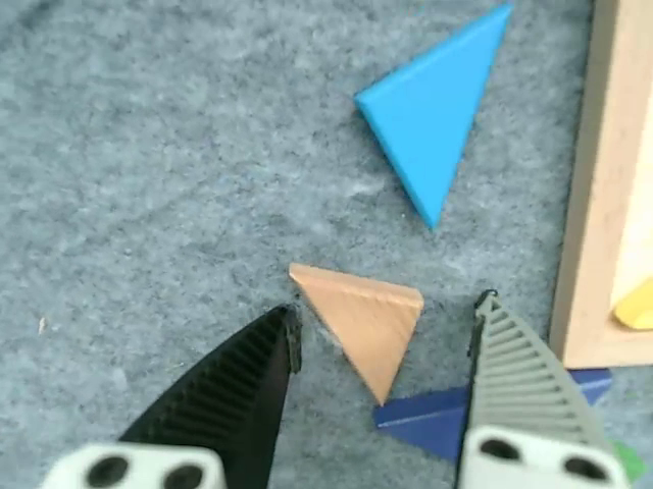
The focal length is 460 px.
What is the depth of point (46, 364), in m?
0.133
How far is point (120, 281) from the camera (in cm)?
12.1
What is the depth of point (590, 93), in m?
0.098
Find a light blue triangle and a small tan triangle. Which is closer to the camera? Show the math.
Light blue triangle: pixel (434, 113), depth ≈ 9.5 cm
Small tan triangle: pixel (362, 319), depth ≈ 11.6 cm
Compare the depths: 9.5 < 11.6
Closer to the camera: light blue triangle
